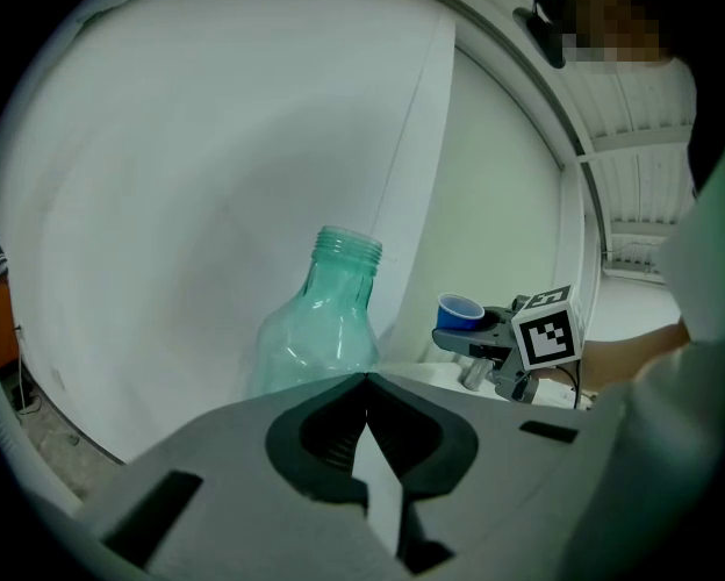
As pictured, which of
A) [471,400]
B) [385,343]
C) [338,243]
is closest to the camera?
[471,400]

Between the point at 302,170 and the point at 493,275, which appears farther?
the point at 493,275

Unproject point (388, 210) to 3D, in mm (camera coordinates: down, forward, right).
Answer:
(-137, 284, 45)

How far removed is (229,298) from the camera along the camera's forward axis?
23.0 centimetres

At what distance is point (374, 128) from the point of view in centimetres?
25.0

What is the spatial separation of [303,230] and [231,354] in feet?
0.772

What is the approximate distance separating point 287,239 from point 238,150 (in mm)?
173

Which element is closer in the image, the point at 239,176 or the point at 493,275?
the point at 239,176

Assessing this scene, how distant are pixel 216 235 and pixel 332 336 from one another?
0.783 ft

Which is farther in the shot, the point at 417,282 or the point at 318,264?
the point at 417,282

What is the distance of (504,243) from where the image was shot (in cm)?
57.4

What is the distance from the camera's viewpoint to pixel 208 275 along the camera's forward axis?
0.711ft

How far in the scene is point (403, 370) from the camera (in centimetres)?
33.7

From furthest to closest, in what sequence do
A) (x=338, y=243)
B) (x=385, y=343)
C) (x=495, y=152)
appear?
(x=495, y=152) → (x=385, y=343) → (x=338, y=243)

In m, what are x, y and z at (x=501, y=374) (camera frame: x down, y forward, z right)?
(0.100, 0.164, 0.164)

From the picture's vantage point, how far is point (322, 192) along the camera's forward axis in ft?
0.812

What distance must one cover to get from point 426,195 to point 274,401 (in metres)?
0.370

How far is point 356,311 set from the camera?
0.153 metres

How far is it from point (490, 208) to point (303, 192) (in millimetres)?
641

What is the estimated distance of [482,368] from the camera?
0.359m

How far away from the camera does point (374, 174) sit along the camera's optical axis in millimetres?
266

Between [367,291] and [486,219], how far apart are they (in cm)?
61.6

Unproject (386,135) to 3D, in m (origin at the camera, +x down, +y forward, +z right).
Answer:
(-0.287, 0.258, 0.044)
